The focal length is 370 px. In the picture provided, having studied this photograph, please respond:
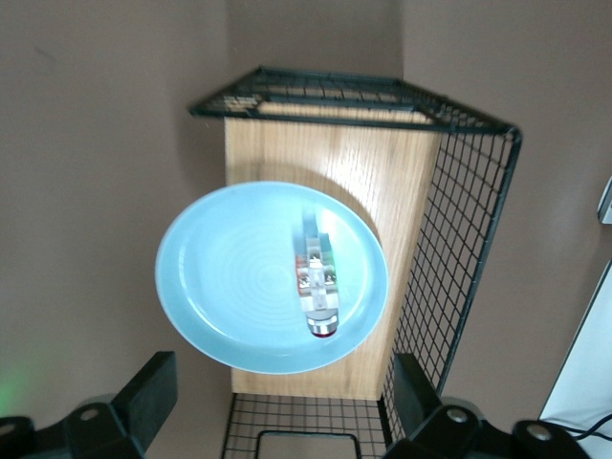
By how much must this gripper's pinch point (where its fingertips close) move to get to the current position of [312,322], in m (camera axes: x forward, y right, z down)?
(0.137, 0.013, 0.010)

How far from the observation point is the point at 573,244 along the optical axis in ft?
1.568

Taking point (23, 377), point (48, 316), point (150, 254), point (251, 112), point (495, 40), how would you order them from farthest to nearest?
1. point (23, 377)
2. point (48, 316)
3. point (150, 254)
4. point (495, 40)
5. point (251, 112)

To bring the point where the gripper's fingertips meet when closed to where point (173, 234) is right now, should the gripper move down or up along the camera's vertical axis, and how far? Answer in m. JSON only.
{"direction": "up", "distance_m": 0.061}

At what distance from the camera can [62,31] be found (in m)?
0.371

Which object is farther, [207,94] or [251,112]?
[207,94]

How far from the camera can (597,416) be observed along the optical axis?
632 millimetres

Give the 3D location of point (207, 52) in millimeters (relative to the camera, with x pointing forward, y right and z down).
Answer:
(379, -105, -187)

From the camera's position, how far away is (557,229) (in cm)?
46.9

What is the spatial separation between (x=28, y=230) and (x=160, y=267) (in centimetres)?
30.4

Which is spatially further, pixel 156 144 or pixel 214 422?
pixel 214 422

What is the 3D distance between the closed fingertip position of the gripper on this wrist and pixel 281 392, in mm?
241

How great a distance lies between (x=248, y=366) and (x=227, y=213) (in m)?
0.148

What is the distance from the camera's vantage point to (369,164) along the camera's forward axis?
277 millimetres

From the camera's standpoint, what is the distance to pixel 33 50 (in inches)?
14.91

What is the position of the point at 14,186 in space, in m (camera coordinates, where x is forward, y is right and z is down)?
(0.444, -0.355, -0.056)

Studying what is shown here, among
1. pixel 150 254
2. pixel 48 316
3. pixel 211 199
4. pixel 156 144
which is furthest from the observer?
pixel 48 316

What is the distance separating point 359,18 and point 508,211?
0.287 meters

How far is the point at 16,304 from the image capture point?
0.521m

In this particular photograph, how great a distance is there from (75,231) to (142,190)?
11.2 centimetres

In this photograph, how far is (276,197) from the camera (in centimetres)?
27.7

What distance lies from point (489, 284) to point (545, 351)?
0.169 meters

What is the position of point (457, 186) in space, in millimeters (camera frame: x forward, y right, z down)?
(450, 181, -57)

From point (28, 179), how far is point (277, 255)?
34.8cm

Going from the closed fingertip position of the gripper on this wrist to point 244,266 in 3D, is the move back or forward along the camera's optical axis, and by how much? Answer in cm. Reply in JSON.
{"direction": "forward", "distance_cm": 14.7}

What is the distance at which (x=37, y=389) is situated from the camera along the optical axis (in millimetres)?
599

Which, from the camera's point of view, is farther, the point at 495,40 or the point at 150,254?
the point at 150,254
